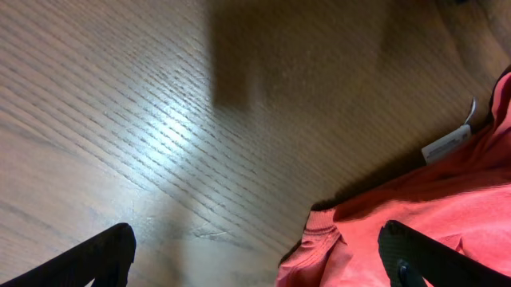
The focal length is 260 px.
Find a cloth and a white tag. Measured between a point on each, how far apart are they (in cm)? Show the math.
Cloth: at (448, 199), depth ≈ 15.3 cm
White tag: at (445, 144), depth ≈ 16.8 cm
Difference in the image plane ≈ 3.4 cm
Depth difference = 16.8 - 15.3 = 1.5 cm
Total distance = sqrt(difference in the image plane^2 + depth difference^2) = sqrt(3.4^2 + 1.5^2) = 3.7 cm
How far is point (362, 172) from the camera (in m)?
0.175
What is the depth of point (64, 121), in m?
0.155
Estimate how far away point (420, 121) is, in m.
0.162
